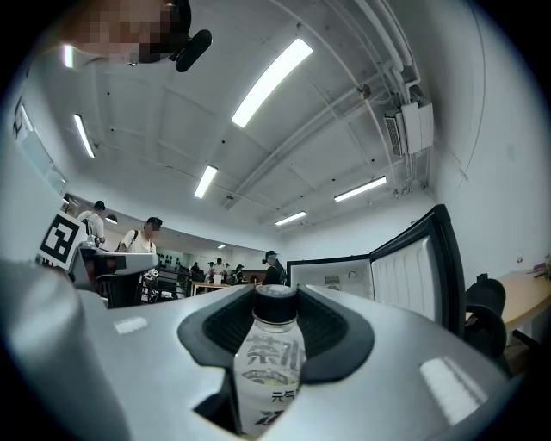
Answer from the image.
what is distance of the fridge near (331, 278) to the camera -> Approx. 0.70m
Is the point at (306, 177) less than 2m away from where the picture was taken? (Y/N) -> N
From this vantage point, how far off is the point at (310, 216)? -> Approx. 4.77m
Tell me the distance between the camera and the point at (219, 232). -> Approx. 4.38m
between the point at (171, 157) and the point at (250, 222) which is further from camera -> The point at (250, 222)
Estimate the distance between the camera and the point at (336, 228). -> Approx. 4.20m
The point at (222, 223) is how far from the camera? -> Approx. 4.49m
